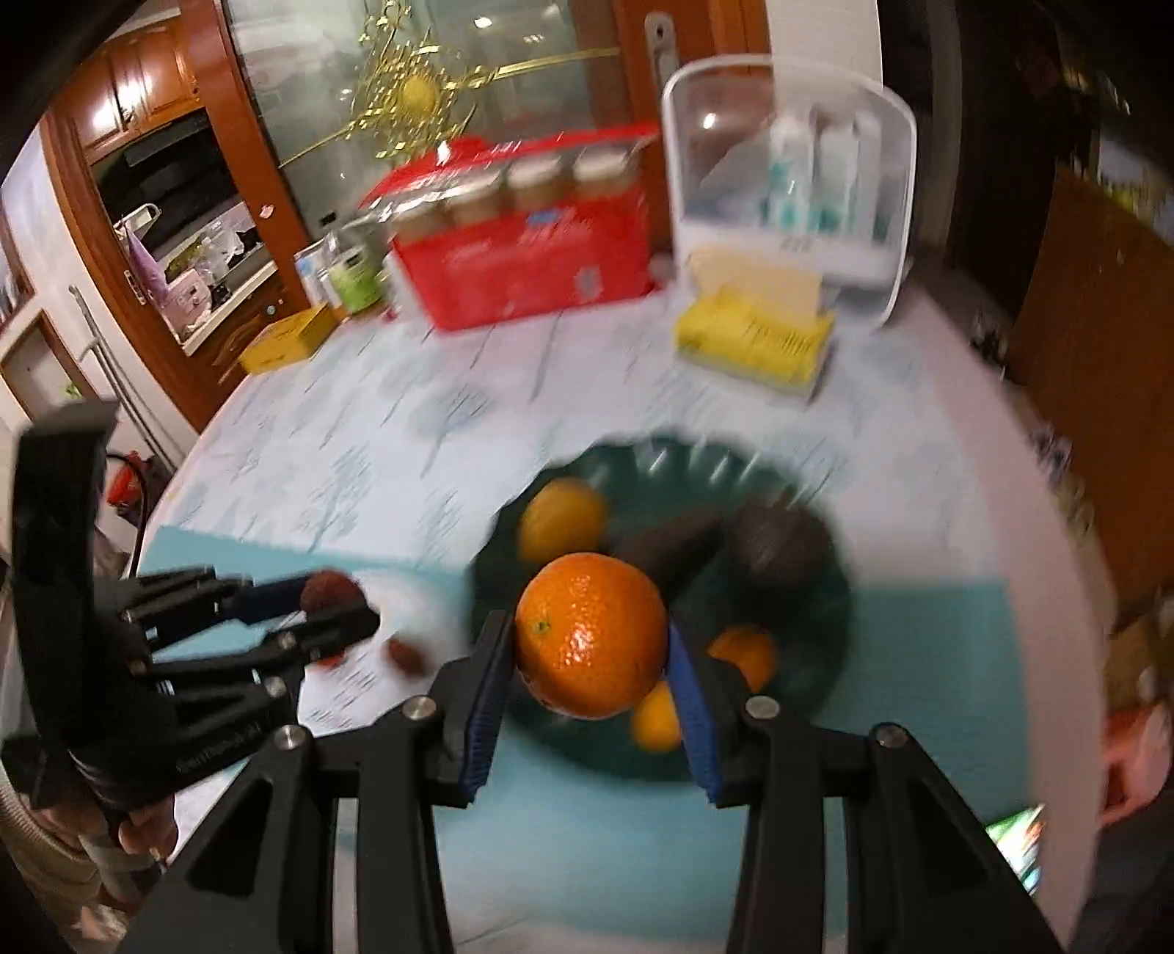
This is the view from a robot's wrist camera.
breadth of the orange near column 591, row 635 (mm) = 39
